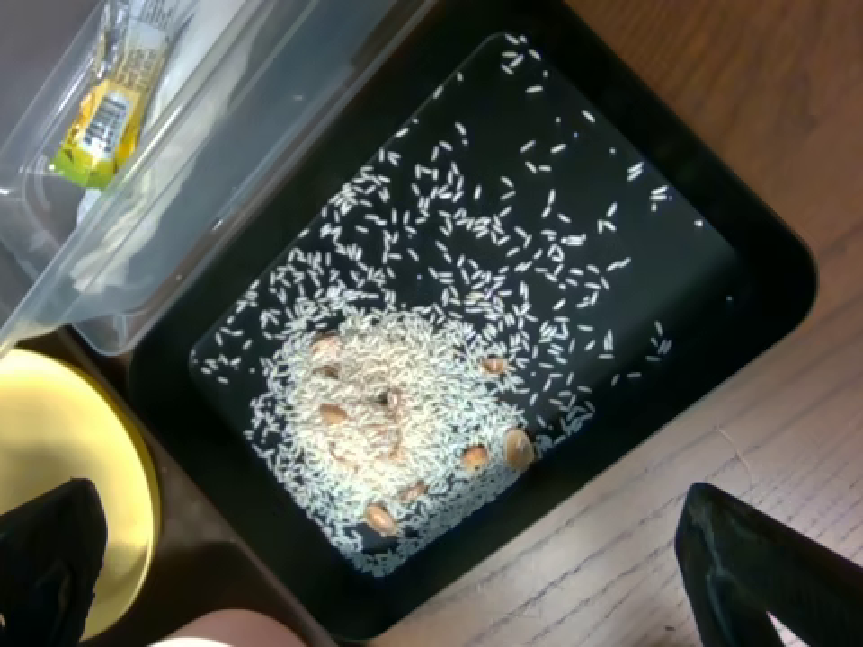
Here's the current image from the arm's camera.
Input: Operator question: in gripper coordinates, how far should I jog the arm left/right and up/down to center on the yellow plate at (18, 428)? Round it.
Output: Move the gripper 23 cm left and 14 cm down.
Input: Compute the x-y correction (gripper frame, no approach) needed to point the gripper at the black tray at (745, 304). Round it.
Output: The sideways and vertical offset from the gripper's axis to the black tray at (745, 304) is 16 cm right and 3 cm down.
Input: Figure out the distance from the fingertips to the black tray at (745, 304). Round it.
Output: 23 cm.
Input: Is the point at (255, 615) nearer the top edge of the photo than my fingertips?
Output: No.
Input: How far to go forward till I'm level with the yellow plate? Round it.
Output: 23 cm ahead.
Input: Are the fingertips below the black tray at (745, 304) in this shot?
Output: Yes.
